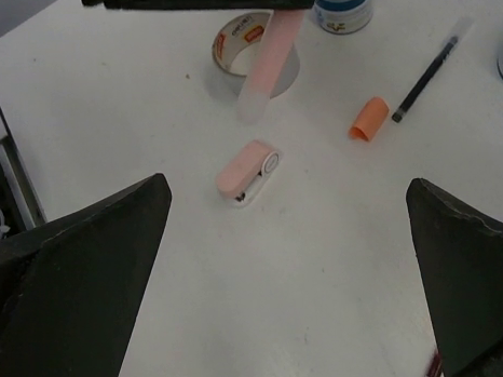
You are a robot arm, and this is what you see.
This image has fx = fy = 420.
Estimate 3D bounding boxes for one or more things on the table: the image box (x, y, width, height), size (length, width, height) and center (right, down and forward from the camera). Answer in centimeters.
1. pink stapler: [216, 140, 66, 67]; [6.3, 2.8, 4.0]; [0.0, -1.4, 40.1] cm

